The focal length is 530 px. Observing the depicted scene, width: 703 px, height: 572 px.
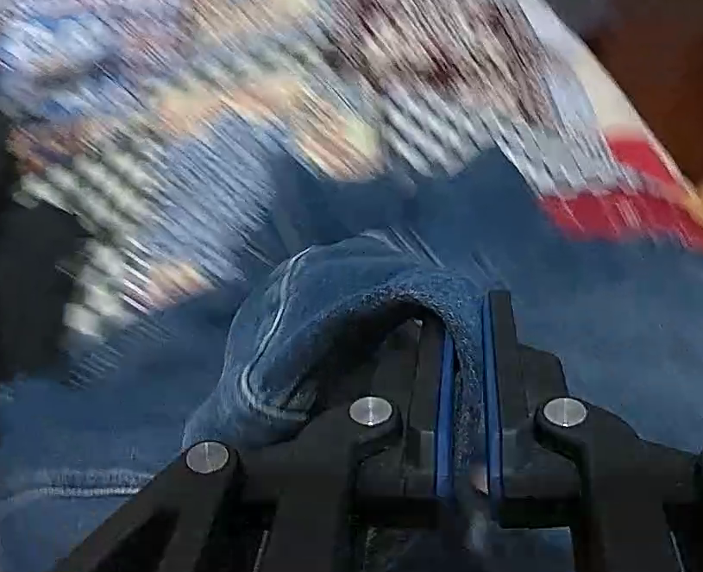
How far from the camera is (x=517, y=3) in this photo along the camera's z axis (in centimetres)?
53.6

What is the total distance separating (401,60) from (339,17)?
76 millimetres

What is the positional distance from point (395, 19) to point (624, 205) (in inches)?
11.44

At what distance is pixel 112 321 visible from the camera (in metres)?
0.31

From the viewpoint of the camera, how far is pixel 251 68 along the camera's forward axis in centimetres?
43.9

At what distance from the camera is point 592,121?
0.49 m

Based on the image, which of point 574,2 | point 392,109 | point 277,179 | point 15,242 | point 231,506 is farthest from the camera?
point 574,2

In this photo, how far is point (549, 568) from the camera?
20.8cm

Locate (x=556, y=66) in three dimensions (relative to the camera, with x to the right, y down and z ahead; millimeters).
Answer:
(221, -237, 510)

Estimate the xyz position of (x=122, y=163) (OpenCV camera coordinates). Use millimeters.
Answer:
(-183, -84, 379)

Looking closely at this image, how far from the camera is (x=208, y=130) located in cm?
36.9

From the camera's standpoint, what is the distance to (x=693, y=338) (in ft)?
0.98

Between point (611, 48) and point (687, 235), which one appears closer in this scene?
point (687, 235)

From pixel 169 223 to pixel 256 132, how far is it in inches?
3.52

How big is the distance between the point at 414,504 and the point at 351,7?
503mm

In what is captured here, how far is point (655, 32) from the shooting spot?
1395mm

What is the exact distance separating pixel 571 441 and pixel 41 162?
1.490 ft

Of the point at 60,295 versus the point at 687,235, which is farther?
the point at 687,235

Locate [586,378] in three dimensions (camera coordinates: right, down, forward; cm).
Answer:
(13.3, 5.9, 28.7)

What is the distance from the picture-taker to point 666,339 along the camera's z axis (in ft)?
0.99

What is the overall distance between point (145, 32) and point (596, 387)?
530mm

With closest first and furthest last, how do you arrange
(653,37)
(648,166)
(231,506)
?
1. (231,506)
2. (648,166)
3. (653,37)

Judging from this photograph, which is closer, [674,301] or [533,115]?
[674,301]
